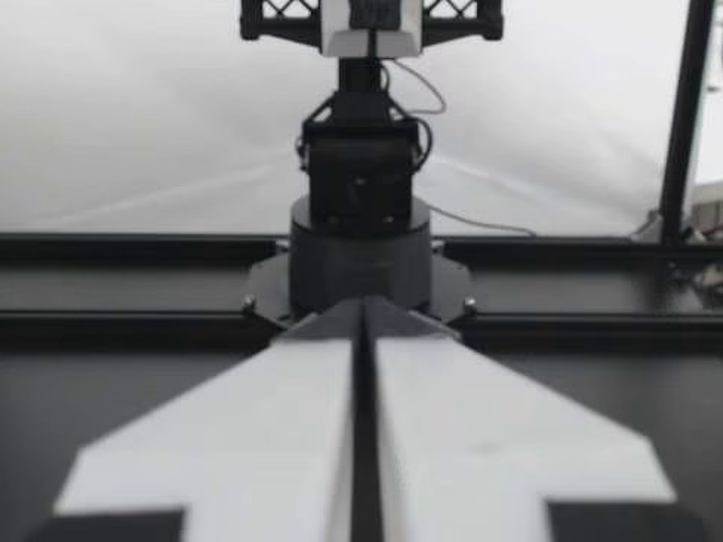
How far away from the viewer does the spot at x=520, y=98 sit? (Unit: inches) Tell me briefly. It's 36.0 inches away.
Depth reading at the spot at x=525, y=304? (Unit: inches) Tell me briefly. Roughly 32.1 inches.
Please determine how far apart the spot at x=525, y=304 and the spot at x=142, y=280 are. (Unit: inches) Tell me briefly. Around 13.5 inches.
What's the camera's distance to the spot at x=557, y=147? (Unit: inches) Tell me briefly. Roughly 36.7 inches.
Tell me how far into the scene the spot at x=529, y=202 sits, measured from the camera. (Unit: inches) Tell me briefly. Close to 37.8 inches.
